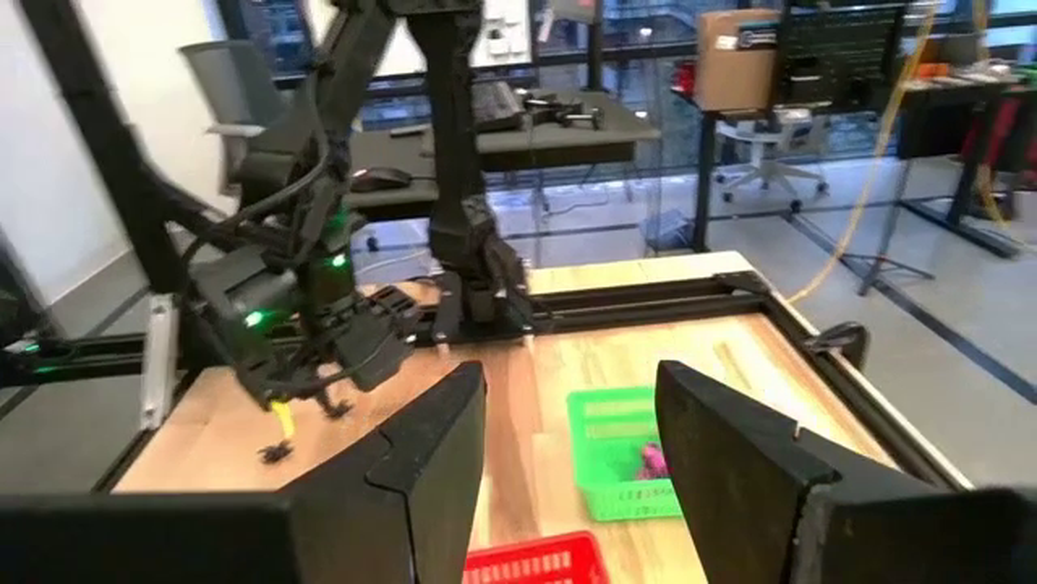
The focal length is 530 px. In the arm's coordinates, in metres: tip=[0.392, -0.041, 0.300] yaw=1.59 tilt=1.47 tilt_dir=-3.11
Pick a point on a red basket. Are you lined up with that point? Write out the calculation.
Red basket: at (553, 560)
Going straight down, the gripper lands: below the picture
Gap right in the picture ≈ -0.009 m
Gap up in the picture ≈ 0.151 m
Picture right, in the arm's axes = (cos(yaw), sin(yaw)) = (cos(1.59), sin(1.59)) = (-0.019, 1.000)
Picture up, in the arm's axes = (-sin(yaw), cos(yaw)) = (-1.000, -0.019)
Move = gap right * picture right + gap up * picture up = -0.009 * (-0.019, 1.000) + 0.151 * (-1.000, -0.019) = (-0.151, -0.012) m
New position = tip + move = (0.392, -0.041) + (-0.151, -0.012) = (0.241, -0.053) m
Distance to move = sqrt((-0.151)^2 + (-0.012)^2) = 0.151 m
Lined up (within 0.02 m)? 0.151 >= 0.02, so no
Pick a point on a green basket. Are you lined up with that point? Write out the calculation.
Green basket: at (613, 429)
Going straight down, the gripper lands: below the picture
Gap right in the picture ≈ 0.053 m
Gap up in the picture ≈ 0.299 m
Picture right, in the arm's axes = (cos(yaw), sin(yaw)) = (cos(1.59), sin(1.59)) = (-0.019, 1.000)
Picture up, in the arm's axes = (-sin(yaw), cos(yaw)) = (-1.000, -0.019)
Move = gap right * picture right + gap up * picture up = 0.053 * (-0.019, 1.000) + 0.299 * (-1.000, -0.019) = (-0.300, 0.047) m
New position = tip + move = (0.392, -0.041) + (-0.300, 0.047) = (0.092, 0.006) m
Distance to move = sqrt((-0.300)^2 + 0.047^2) = 0.304 m
Lined up (within 0.02 m)? 0.304 >= 0.02, so no
